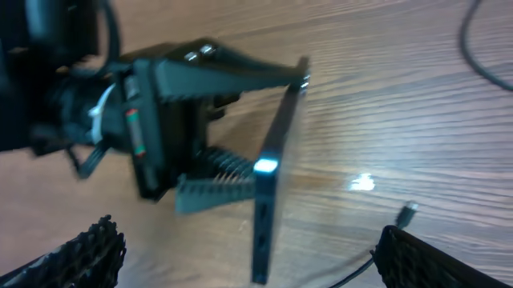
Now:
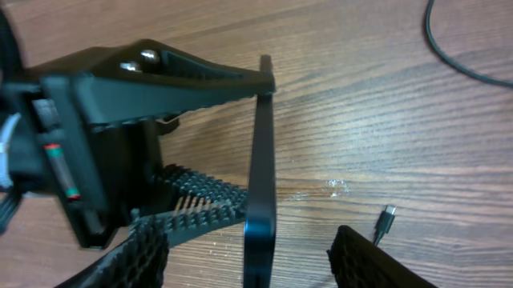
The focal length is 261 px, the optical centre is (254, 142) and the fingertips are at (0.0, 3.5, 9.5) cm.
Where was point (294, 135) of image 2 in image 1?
[326, 131]
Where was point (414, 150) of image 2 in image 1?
[440, 152]
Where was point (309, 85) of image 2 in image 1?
[344, 86]
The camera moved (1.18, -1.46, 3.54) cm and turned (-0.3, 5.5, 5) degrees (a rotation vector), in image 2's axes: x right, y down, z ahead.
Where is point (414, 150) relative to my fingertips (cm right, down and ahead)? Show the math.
Match in image 1: (440, 152)
Lens distortion: small
Corrected for the turn = (440, 152) rotated by (0.3, -5.5, -5) degrees = (405, 136)
Parallax in y = 136 - 150 = -14 px
Pixels from centre = 136 - 142 = -6 px
Depth = (focal length * move down - pixels from centre * move ahead) / parallax = (261 * (-1.46) - (-6) * 3.54) / (-14) = (-381.06 - (-21.24)) / (-14) = -359.82 / (-14) = 25.7 cm
Right of the camera ≈ 15.9 cm
Down from the camera ≈ 0.7 cm
From the fingertips = (right, down, depth) - fingertips = (15.9, 0.7, 25.7) - (0.0, 3.5, 9.5) = (15.9, -2.8, 16.2) cm
Between the fingers? no
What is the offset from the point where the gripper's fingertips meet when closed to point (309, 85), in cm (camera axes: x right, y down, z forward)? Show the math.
Match in image 1: (344, 86)
Lens distortion: small
Corrected for the turn = (344, 86) rotated by (0.3, -5.5, -5) degrees = (312, 80)
Parallax in y = 80 - 85 = -5 px, too small to triangulate
Estimated depth ≈ 31.2 cm
Right of the camera = (x - centre x) * depth / focal length = (309 - 254) * 31.2 / 261 = 6.6 cm
Down from the camera = (y - centre y) * depth / focal length = (85 - 142) * 31.2 / 261 = -6.8 cm
From the fingertips = (right, down, depth) - fingertips = (6.6, -6.8, 31.2) - (0.0, 3.5, 9.5) = (6.6, -10.3, 21.7) cm
Between the fingers? no
